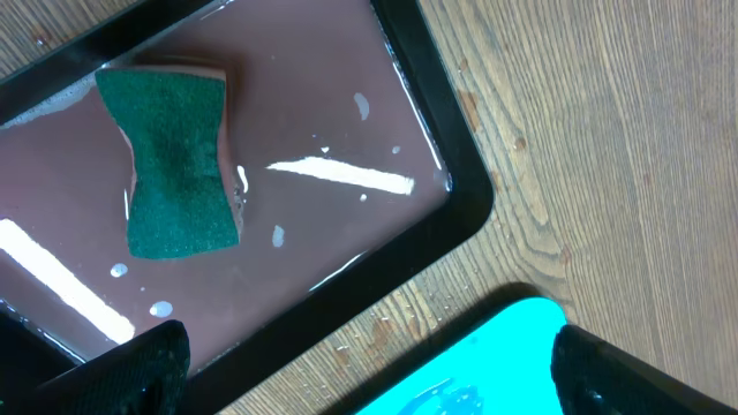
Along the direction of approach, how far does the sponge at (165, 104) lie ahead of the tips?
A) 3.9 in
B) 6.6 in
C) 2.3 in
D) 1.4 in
A) 3.9 in

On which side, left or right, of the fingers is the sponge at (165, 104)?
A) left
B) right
A) left

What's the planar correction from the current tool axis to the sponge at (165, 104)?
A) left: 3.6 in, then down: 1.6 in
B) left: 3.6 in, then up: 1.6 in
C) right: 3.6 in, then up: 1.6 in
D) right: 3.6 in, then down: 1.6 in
B) left: 3.6 in, then up: 1.6 in

